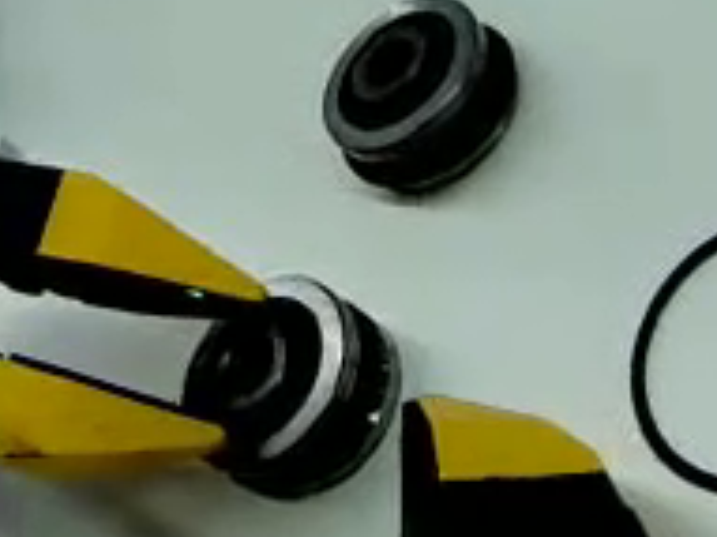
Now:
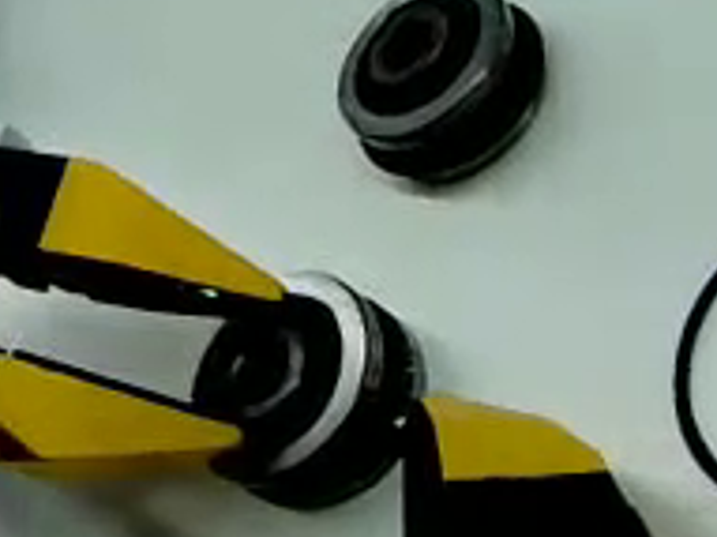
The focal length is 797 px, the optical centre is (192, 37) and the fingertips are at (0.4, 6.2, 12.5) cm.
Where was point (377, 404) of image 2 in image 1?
[353, 399]
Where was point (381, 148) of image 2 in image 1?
[361, 159]
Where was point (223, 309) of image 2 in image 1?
[209, 311]
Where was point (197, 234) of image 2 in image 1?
[186, 240]
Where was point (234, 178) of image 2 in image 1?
[222, 186]
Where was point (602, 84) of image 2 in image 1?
[570, 98]
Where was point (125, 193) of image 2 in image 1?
[118, 202]
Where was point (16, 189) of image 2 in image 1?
[13, 198]
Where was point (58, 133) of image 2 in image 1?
[52, 143]
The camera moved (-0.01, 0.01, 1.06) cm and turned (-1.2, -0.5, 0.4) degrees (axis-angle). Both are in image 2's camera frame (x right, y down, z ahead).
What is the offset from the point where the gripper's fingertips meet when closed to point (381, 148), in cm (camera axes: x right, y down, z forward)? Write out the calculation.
Same point in image 1: (361, 159)
Lens distortion: small
With the camera's turn undone = (361, 159) rotated by (1.2, 0.5, -0.4) degrees = (369, 141)
Shift in x = 369 − 381 = -12 px
Pixels from centre = 369 − 192 = 177 px
Depth = (focal length × move right − pixels from centre × move ahead) ÷ shift = (797 × (-0.01) − 177 × 1.06) ÷ (-12) = (-7.97 − 187.62) ÷ (-12) = -195.59 ÷ (-12) = 16.3 cm
Right of the camera = (x − centre x) × depth ÷ focal length = (381 − 192) × 16.3 ÷ 797 = 3.9 cm
Down from the camera = (y − centre y) × depth ÷ focal length = (148 − 37) × 16.3 ÷ 797 = 2.3 cm
Offset = (right, down, depth) − fingertips = (3.9, 2.3, 16.3) − (0.4, 6.2, 12.5) = (3.5, -3.9, 3.8) cm
If I closed now, would that point be between the fingertips? no
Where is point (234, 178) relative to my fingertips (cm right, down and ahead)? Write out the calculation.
Same point in image 1: (222, 186)
Lens distortion: small
With the camera's turn undone = (222, 186) rotated by (1.2, 0.5, -0.4) degrees = (230, 169)
Shift in y = 169 − 178 = -9 px, too small to triangulate
Depth by eye ≈ 21.3 cm
Right of the camera = (x − centre x) × depth ÷ focal length = (234 − 192) × 21.3 ÷ 797 = 1.1 cm
Down from the camera = (y − centre y) × depth ÷ focal length = (178 − 37) × 21.3 ÷ 797 = 3.8 cm
Offset = (right, down, depth) − fingertips = (1.1, 3.8, 21.3) − (0.4, 6.2, 12.5) = (0.7, -2.4, 8.8) cm
If I closed now, would that point be between the fingertips? no
